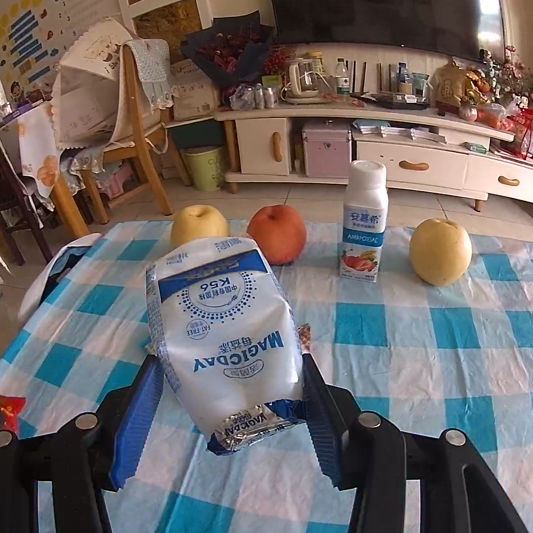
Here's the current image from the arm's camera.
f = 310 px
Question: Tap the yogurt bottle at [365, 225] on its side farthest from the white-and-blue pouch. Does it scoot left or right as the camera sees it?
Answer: Left

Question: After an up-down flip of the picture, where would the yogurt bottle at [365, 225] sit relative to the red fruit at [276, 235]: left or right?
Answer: Right

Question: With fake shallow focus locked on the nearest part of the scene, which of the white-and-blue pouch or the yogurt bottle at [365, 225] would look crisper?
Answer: The white-and-blue pouch

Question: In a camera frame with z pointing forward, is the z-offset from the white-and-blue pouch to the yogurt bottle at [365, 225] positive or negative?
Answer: Positive

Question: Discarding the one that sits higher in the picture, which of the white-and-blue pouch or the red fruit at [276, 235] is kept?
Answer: The white-and-blue pouch

